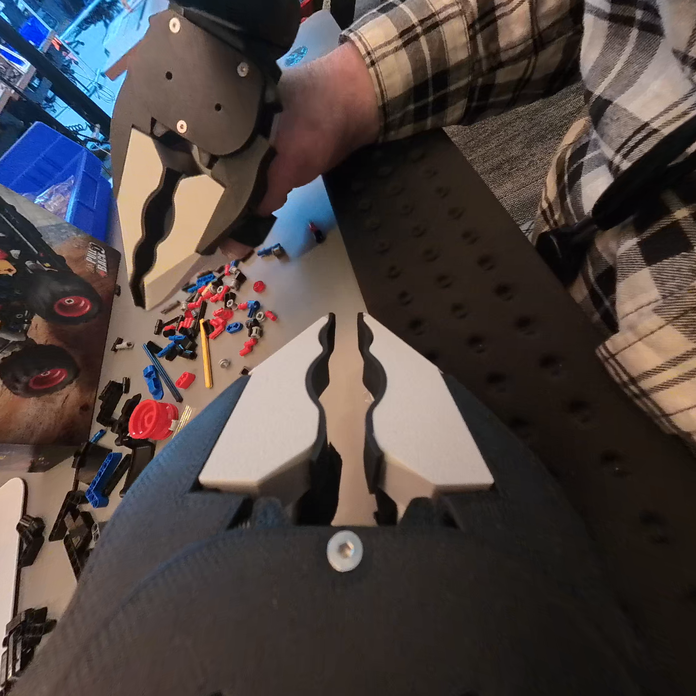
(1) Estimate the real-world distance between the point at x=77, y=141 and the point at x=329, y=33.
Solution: roughly 290 cm
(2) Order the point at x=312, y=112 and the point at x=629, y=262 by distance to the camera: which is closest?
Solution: It's the point at x=629, y=262.
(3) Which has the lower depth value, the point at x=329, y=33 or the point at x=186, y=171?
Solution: Closer: the point at x=186, y=171
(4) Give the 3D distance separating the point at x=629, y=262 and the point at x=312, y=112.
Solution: About 18 cm.
